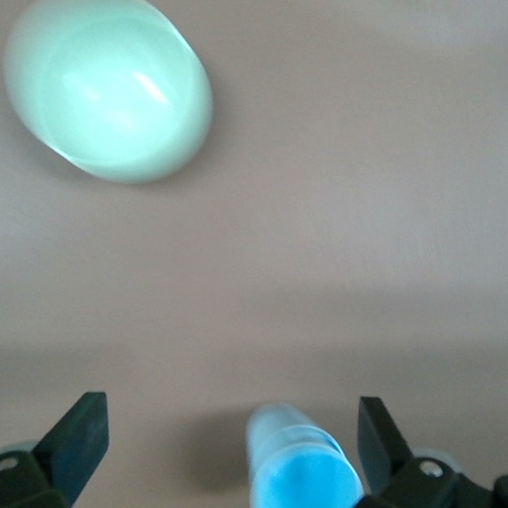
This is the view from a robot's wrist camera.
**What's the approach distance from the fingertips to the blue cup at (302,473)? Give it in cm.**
Approximately 12.4 cm

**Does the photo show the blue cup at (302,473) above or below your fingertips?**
Below

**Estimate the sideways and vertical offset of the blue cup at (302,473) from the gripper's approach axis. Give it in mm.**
Right 40 mm / down 100 mm

